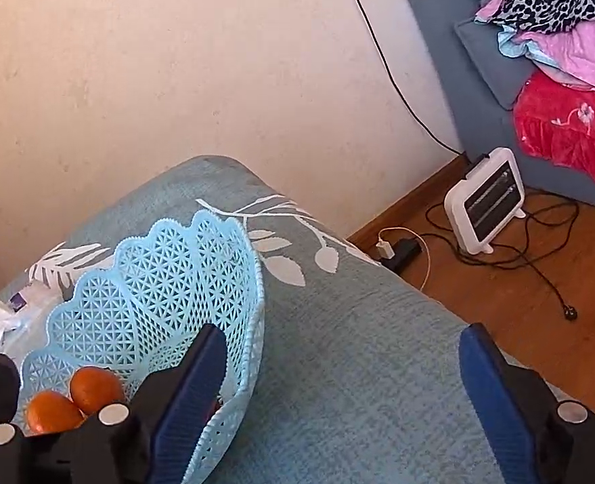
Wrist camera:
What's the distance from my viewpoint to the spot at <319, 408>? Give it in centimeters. It's about 18.2 centimeters away.
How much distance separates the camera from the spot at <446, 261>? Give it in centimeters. 126.9 centimeters.
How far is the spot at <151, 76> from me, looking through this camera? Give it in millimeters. The spot at <151, 76> sits about 1039 millimeters away.
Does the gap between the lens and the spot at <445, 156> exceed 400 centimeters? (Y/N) N
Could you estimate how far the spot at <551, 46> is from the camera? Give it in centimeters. 92.7 centimeters, roughly.
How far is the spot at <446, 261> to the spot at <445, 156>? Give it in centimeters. That's roughly 48.4 centimeters.
